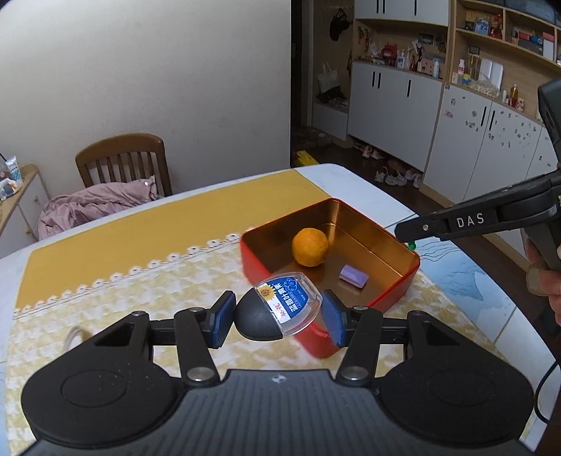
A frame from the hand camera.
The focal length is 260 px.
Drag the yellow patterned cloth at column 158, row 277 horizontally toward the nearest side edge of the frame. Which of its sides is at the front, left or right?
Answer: left
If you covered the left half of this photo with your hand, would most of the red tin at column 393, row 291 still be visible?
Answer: yes
